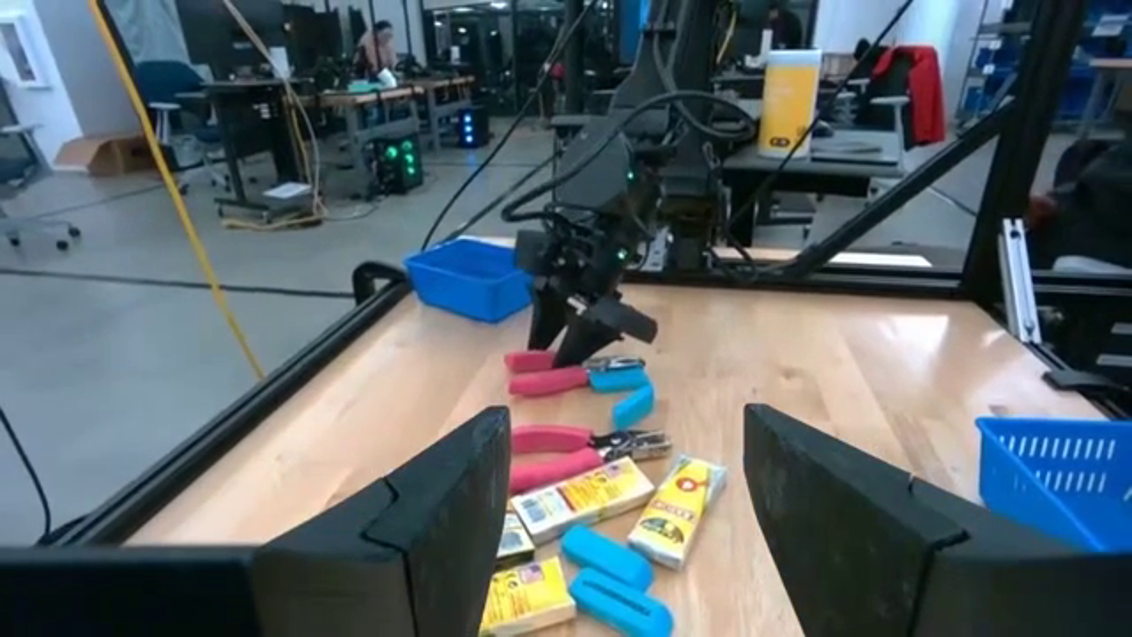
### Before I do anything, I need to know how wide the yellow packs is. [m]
around 0.034 m

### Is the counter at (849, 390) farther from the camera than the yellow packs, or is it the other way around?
the counter

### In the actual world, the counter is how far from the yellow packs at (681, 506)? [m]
around 0.244 m

